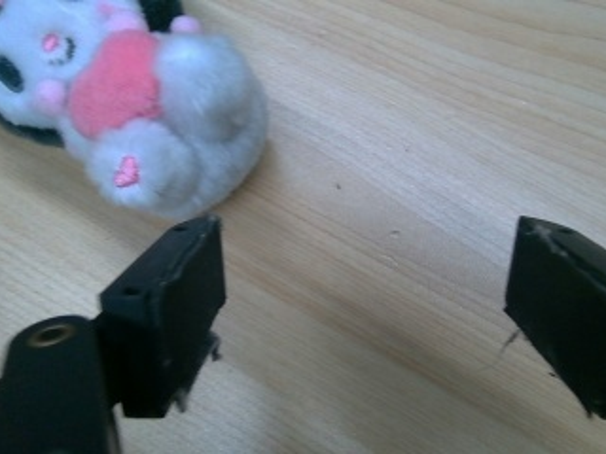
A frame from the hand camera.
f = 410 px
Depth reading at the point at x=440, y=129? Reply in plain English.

Roughly 150mm from the viewpoint.

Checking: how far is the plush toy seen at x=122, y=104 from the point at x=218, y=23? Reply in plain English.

That's roughly 83mm.

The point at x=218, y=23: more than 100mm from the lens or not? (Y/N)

Y

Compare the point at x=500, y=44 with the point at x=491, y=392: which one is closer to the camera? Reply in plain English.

The point at x=491, y=392.

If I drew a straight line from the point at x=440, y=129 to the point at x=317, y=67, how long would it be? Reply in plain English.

About 53mm apart.

